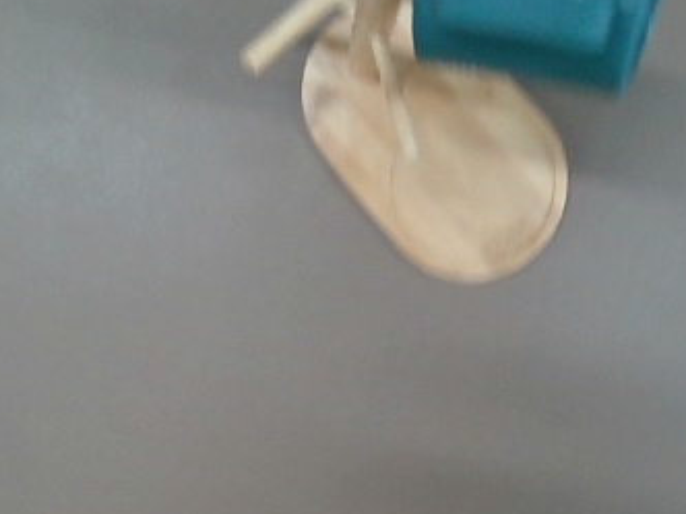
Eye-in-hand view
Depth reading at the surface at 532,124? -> 596 mm
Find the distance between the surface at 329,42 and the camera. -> 589 mm
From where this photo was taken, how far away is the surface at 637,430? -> 608 mm
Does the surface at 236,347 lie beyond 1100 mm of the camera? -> No
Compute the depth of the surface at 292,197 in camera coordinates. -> 597 mm
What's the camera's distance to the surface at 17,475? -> 586 mm
